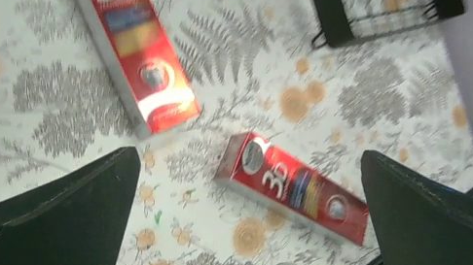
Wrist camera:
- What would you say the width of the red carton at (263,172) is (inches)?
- 2.3 in.
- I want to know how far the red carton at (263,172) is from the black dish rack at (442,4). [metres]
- 0.461 m.
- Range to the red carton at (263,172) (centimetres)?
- 40.4 cm.
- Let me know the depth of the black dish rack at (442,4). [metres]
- 0.640 m.
